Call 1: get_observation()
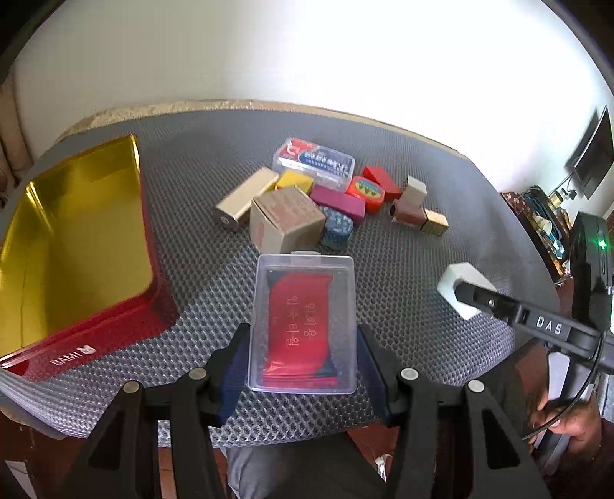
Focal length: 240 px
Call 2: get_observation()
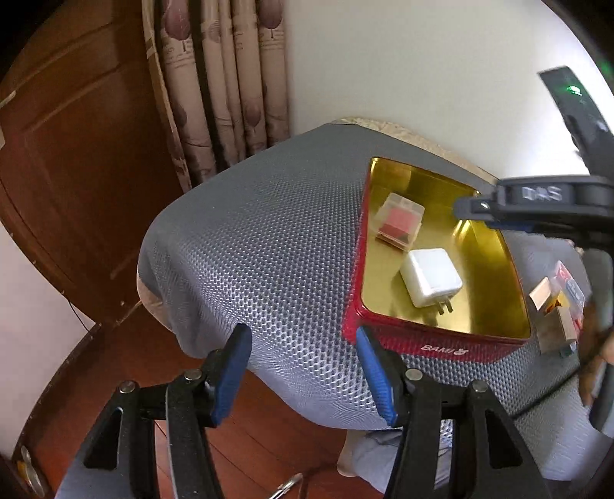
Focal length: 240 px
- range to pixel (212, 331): 13.9 inches.
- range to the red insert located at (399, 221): 10.1 inches.
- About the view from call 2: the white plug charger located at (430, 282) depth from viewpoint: 7.7 inches.
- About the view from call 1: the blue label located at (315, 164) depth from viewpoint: 9.8 inches.
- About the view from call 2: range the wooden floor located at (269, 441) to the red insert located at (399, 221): 27.1 inches.
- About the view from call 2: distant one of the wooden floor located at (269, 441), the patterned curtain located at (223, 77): The wooden floor.
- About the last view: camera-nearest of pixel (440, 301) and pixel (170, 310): Pixel (440, 301).
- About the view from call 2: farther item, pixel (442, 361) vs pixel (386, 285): Pixel (386, 285).
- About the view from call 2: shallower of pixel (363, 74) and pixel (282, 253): Pixel (282, 253).
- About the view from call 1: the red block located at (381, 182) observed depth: 11.4 inches.
